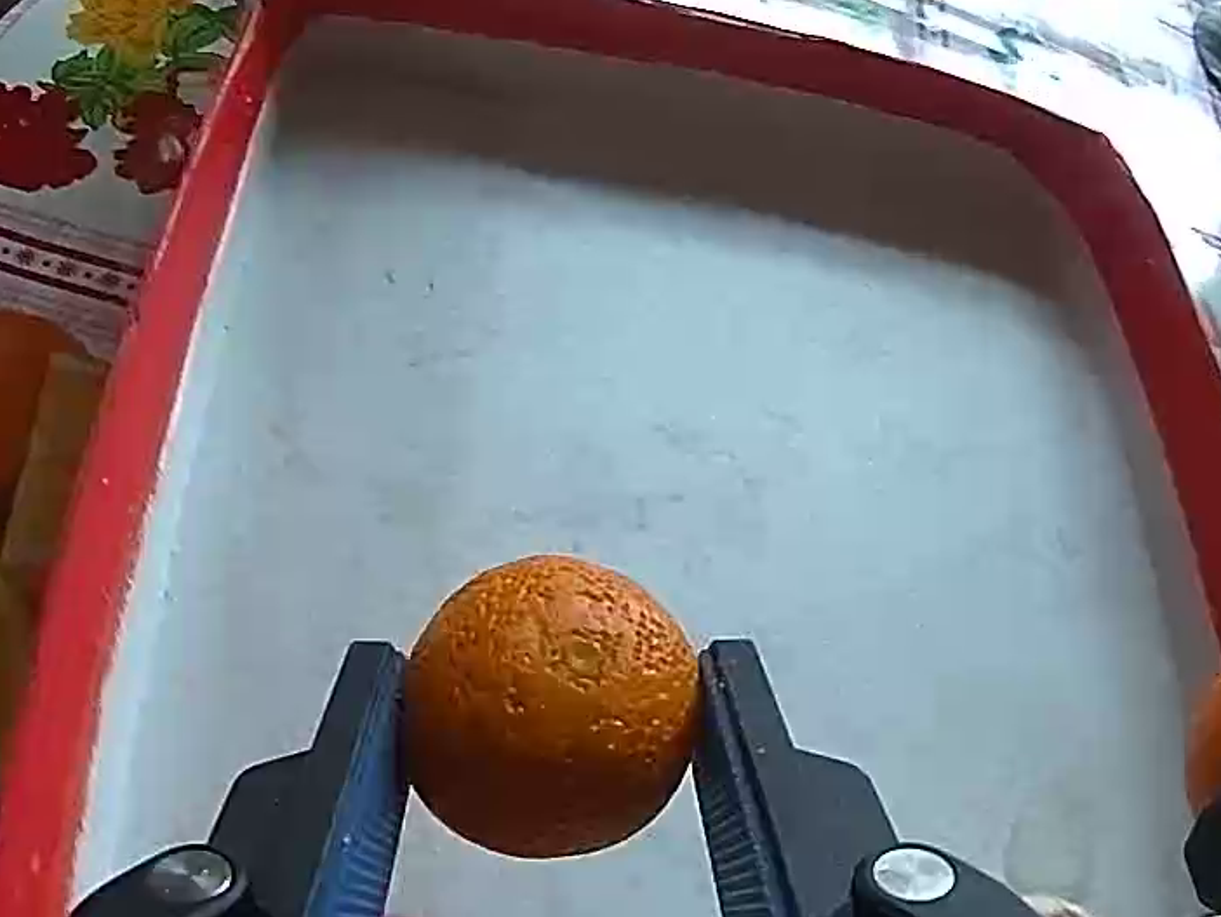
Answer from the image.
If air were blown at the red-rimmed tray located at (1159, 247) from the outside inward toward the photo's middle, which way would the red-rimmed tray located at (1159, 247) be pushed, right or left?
left

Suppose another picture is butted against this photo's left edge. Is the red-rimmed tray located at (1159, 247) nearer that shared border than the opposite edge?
no

